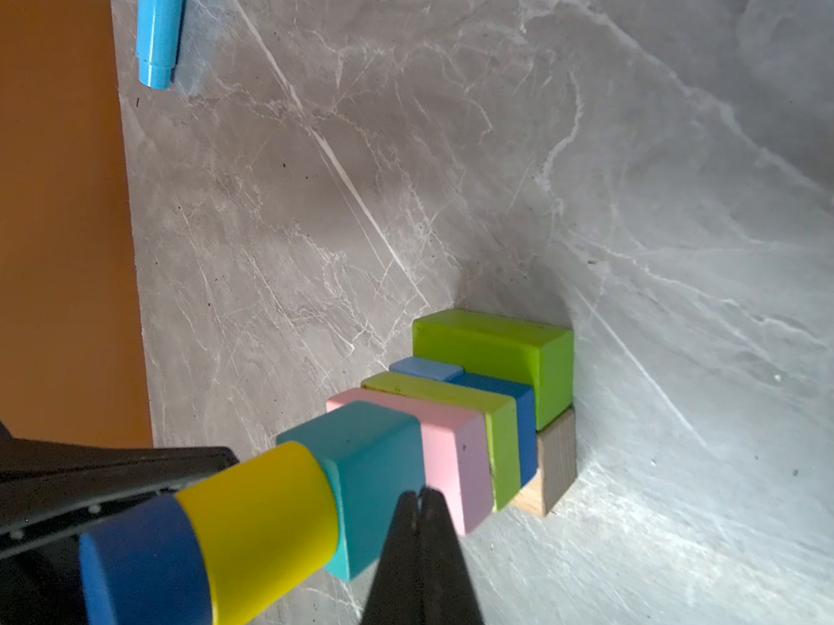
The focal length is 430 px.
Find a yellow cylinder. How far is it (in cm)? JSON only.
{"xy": [262, 511], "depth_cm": 9.6}
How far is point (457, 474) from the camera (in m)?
0.12
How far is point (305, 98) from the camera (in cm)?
27.5
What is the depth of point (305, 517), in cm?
10.1
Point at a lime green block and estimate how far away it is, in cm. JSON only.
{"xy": [522, 351], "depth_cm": 15.4}
